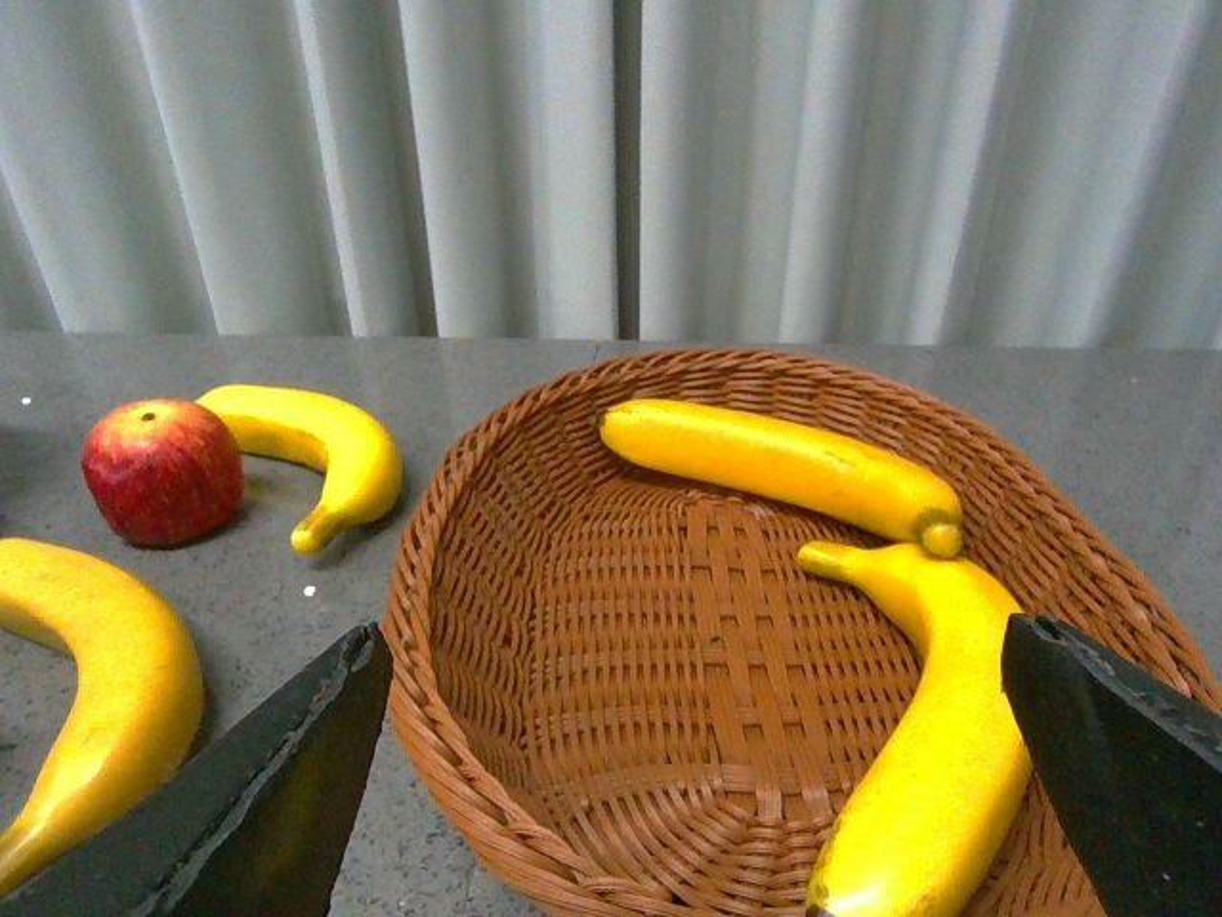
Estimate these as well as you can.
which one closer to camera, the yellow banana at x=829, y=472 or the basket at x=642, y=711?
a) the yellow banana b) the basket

b

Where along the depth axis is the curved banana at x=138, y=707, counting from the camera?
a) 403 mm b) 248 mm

b

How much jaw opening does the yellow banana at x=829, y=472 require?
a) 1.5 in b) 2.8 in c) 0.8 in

a

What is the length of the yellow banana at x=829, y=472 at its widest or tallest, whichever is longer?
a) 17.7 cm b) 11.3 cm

a

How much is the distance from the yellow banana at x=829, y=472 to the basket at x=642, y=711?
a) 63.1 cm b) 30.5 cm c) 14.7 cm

c

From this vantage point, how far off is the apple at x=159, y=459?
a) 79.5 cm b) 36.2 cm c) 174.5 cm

b

